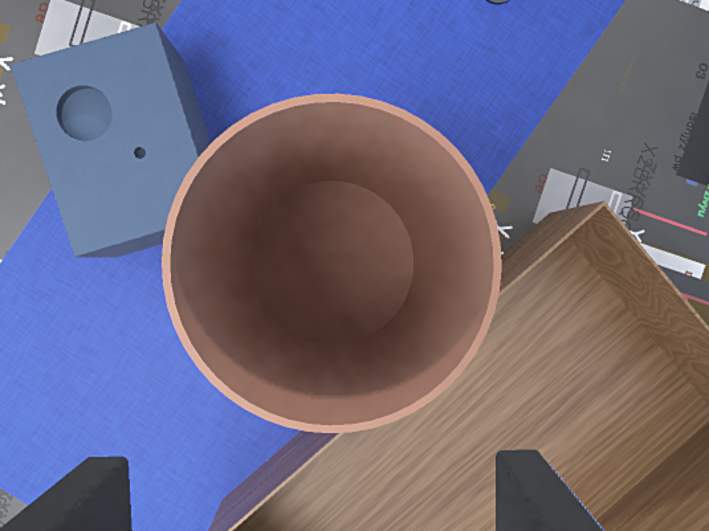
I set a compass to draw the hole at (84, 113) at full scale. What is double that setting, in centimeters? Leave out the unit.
3.0
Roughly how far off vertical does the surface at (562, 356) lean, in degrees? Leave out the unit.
90
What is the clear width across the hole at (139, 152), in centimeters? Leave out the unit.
0.6
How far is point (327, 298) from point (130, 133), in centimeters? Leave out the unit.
15.8
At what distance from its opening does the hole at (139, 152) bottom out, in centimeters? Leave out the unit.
0.6
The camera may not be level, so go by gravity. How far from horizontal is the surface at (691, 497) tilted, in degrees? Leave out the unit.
90
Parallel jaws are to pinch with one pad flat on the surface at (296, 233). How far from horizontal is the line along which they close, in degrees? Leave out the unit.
90
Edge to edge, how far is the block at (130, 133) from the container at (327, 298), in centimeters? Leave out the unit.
0.9
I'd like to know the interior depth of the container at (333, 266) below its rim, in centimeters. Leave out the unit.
19.4
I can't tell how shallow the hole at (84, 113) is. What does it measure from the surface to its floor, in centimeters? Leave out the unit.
0.7
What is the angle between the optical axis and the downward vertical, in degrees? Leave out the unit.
2
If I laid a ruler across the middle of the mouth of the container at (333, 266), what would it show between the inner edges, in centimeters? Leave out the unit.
11.8
